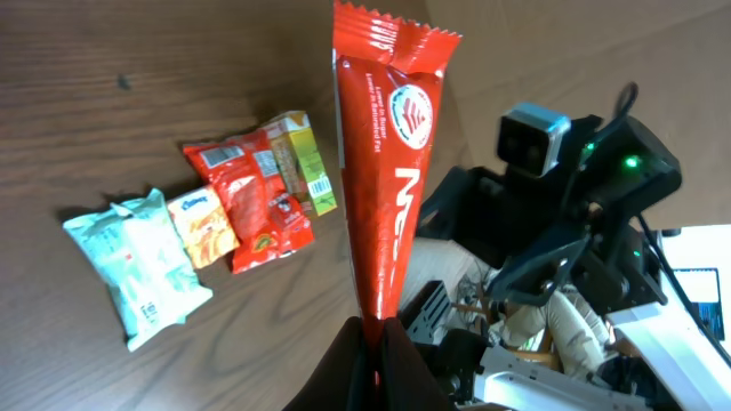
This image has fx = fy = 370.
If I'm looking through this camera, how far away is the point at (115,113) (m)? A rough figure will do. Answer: approximately 0.36 m
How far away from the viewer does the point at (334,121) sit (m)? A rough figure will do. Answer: approximately 0.60 m
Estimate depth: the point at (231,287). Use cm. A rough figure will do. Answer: approximately 43 cm
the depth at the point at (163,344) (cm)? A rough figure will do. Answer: approximately 37 cm
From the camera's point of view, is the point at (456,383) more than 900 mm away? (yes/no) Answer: no
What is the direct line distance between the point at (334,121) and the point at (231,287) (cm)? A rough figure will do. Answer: approximately 30 cm
